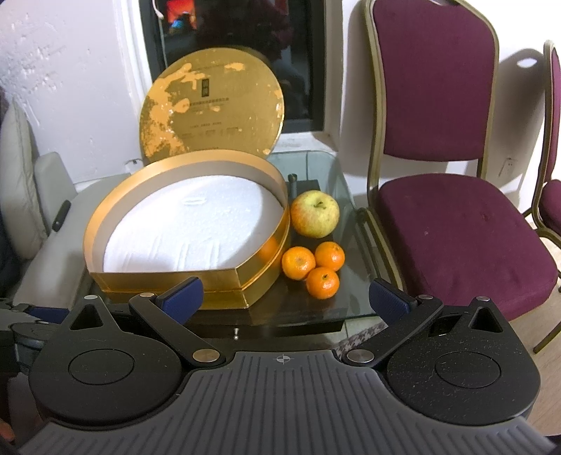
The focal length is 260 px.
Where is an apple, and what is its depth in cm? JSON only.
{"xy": [314, 212], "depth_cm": 39.0}
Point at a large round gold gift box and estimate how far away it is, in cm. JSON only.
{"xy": [213, 112], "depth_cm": 54.7}
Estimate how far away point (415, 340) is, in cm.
6.5
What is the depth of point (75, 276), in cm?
37.9
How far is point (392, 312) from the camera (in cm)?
9.6
